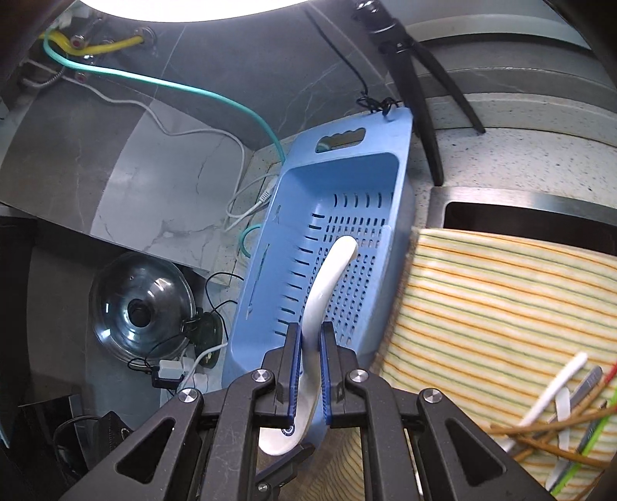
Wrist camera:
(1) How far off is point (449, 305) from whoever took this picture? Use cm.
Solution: 17.1 cm
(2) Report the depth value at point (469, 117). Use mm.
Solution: 184 mm
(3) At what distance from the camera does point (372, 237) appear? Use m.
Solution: 0.273 m
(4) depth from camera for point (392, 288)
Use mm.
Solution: 200 mm
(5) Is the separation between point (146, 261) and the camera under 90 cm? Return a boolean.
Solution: True
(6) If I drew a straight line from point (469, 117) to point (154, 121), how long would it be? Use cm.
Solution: 51.7 cm
